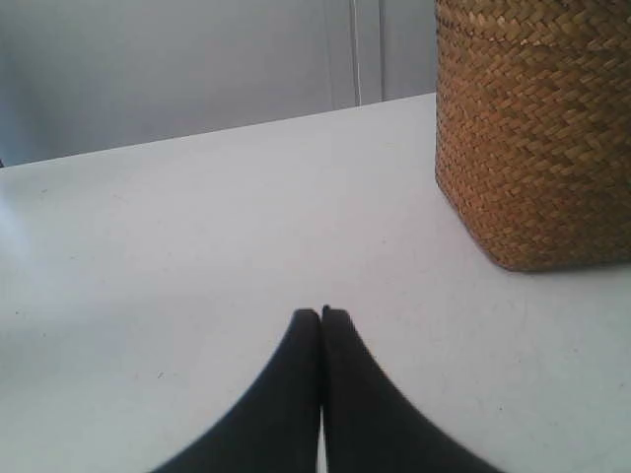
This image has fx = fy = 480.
Q: Depth of the spot at pixel <541, 219> from the viewer?
A: 331 mm
Q: Which is the more faraway one, the spot at pixel <369, 192> or the spot at pixel <293, 395>?
A: the spot at pixel <369, 192>
Q: Work out how far the spot at pixel <100, 108> is from the camera's viewpoint.
A: 838 mm
Q: Estimate the camera's range to the spot at pixel <68, 317>.
A: 388 mm
Q: What depth would a depth sensor at the camera report for the spot at pixel <135, 176>?
A: 620 mm
Q: Checking: how far is the spot at pixel <408, 271> from the spot at pixel <541, 219>?
A: 108 mm
Q: Depth of the spot at pixel <408, 271> from the viewer?
A: 392 mm
